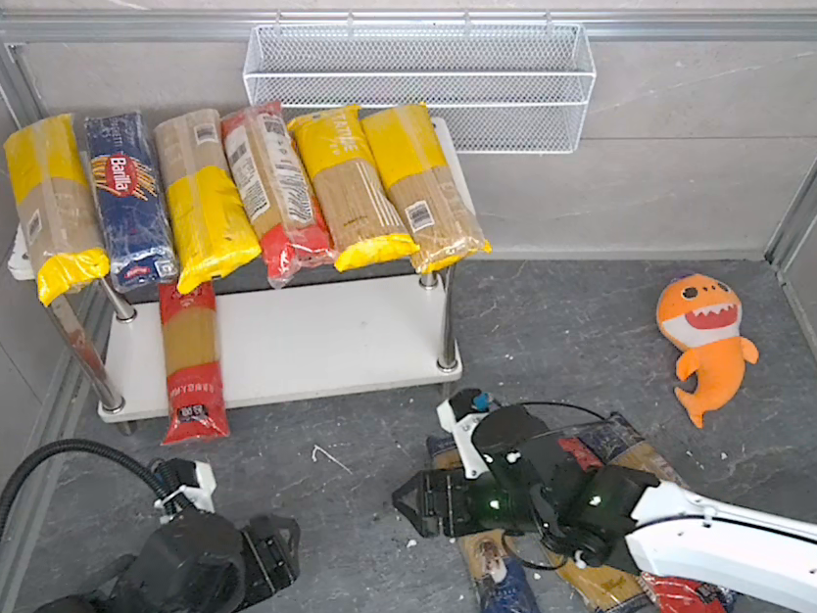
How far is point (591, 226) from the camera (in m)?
1.19
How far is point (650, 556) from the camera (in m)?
0.57
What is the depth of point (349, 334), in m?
1.06
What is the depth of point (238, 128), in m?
0.84
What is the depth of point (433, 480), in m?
0.73
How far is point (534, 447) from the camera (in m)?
0.61
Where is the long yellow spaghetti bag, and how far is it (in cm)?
(68, 253), 69.8 cm
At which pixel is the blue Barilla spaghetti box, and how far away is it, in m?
(138, 237), 0.709 m
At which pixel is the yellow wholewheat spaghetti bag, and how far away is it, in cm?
(354, 196), 76.2 cm
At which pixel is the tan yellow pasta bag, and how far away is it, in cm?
(213, 230), 72.9 cm
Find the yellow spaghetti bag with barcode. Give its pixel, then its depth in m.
(437, 218), 0.739 m
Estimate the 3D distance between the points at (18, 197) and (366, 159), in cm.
38.8
